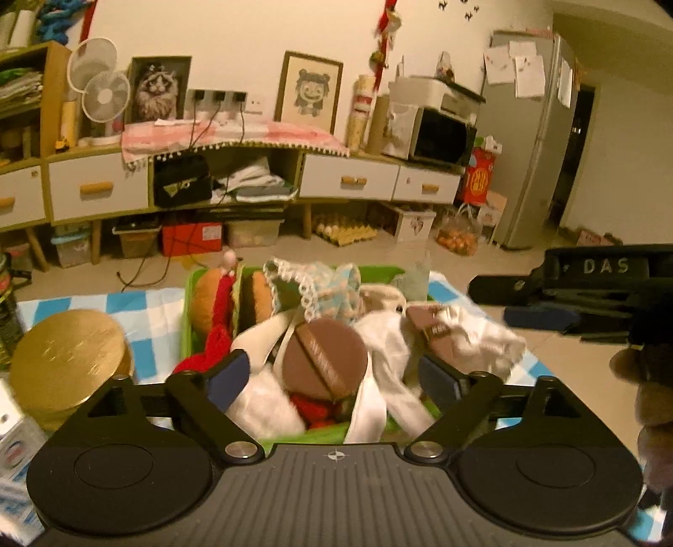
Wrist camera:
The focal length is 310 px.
Question: camera distance: the surface at x=94, y=166 less than the surface at x=347, y=59? (yes/no)
Answer: yes

Question: I'm checking: the surface at x=557, y=345 further than 2 metres from the camera? (yes/no)
Answer: no

Question: How far away from the viewer does the surface at x=547, y=184 sit, in metres?
Answer: 1.678

Question: Who is nearer to the camera, the surface at x=178, y=118 or the surface at x=441, y=214?
Answer: surface at x=178, y=118

Question: Quick sanity check: the surface at x=122, y=127 more than 0.4 metres out from the camera? (yes/no)
Answer: yes

Question: Work out how far the surface at x=547, y=184 is from the surface at x=441, y=214. Give it in metres.
Answer: 0.867

